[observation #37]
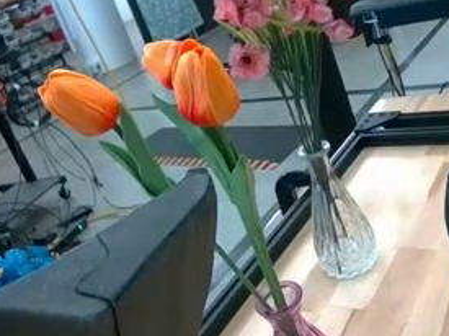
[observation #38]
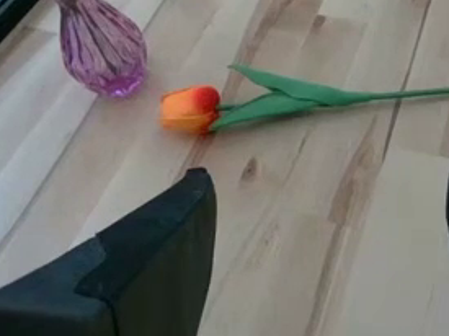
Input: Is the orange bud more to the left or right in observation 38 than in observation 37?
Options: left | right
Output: right
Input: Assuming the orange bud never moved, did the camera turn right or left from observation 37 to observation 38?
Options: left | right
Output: left
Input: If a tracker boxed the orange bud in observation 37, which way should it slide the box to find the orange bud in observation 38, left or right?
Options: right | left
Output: right
